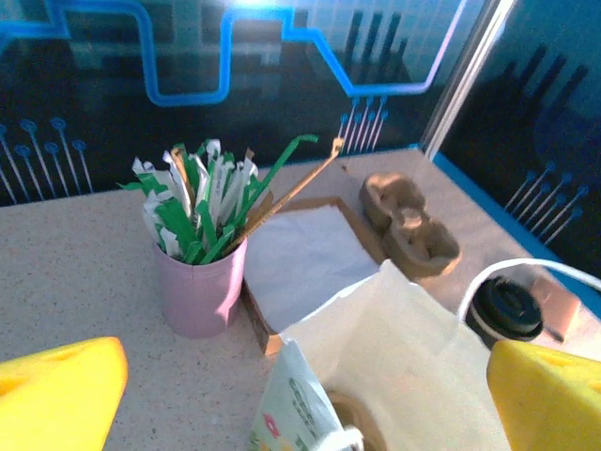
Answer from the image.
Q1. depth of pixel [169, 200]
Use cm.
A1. 32 centimeters

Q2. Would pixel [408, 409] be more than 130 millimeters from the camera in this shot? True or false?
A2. true

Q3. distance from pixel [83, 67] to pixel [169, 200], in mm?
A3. 328 millimeters

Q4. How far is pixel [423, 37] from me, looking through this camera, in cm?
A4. 73 centimeters

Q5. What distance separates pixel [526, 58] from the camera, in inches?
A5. 28 inches

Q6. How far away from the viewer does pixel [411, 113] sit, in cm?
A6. 87 centimeters

